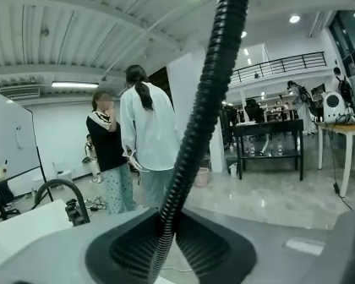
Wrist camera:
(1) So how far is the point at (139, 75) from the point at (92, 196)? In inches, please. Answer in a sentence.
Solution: The distance separating the point at (139, 75) and the point at (92, 196) is roughly 90.7 inches.
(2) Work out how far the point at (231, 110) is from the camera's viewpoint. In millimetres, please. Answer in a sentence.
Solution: Relative to the camera, the point at (231, 110) sits at a depth of 3888 millimetres.
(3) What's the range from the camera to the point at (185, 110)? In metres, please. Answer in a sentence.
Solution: The point at (185, 110) has a depth from the camera of 3.021 metres.
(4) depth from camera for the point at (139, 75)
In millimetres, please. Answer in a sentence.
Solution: Along the camera's viewing axis, the point at (139, 75) is 1040 millimetres out.
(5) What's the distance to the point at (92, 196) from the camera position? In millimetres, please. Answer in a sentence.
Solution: Measured from the camera, the point at (92, 196) is 2006 millimetres away.
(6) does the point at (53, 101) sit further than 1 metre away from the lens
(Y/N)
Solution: Y
